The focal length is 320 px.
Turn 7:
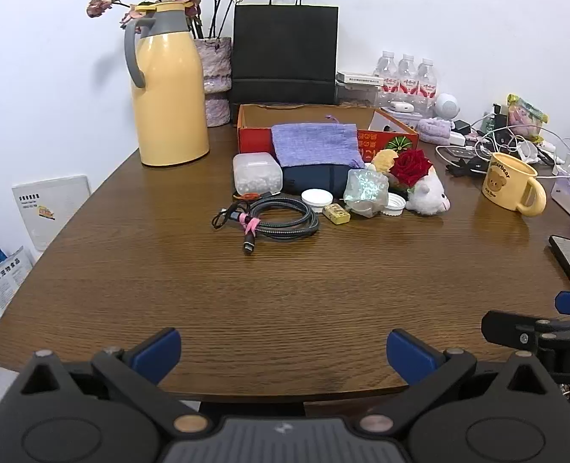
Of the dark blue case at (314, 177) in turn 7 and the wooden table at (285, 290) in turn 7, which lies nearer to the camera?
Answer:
wooden table
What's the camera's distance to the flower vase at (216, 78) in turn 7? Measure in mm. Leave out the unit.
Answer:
700
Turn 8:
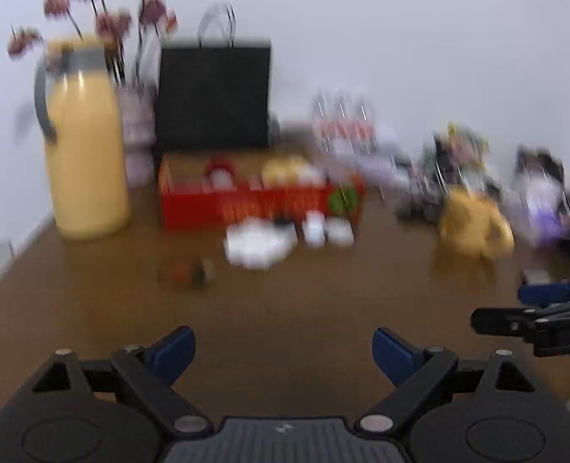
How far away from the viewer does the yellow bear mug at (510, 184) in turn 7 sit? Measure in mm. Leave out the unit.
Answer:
432
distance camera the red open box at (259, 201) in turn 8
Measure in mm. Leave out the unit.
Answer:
461
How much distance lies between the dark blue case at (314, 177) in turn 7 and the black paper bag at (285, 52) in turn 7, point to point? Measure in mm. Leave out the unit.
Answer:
434
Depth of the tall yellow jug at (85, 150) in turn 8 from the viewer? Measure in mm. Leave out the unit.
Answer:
381
